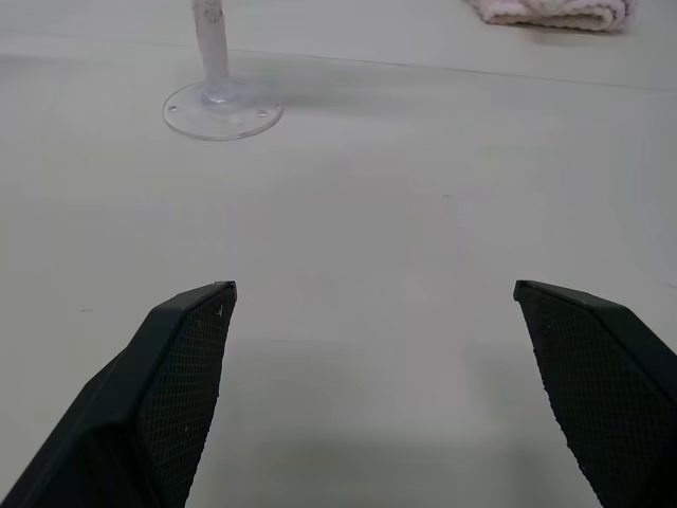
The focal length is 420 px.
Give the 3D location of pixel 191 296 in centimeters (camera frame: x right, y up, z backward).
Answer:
(-2.9, -0.9, -8.6)

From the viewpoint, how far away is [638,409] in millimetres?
63

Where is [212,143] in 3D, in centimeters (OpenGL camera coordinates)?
(-7.5, 6.9, -25.9)

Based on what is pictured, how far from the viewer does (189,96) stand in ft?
0.962

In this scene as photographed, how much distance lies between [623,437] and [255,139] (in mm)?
244

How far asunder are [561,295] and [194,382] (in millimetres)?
74

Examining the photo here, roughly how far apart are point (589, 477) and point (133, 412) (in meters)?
0.078

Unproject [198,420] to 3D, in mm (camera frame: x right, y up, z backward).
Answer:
(-25, -31, -76)

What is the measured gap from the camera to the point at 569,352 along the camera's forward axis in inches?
3.17

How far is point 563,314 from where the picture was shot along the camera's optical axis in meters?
0.083

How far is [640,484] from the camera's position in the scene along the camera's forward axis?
62 millimetres

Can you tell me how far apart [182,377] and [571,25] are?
524 millimetres

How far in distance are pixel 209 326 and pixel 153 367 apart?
0.071ft

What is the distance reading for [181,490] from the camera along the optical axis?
68mm

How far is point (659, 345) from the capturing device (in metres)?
0.067

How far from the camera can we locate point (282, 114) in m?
0.288

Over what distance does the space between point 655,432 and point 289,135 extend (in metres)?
0.245

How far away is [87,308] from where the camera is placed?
0.540ft
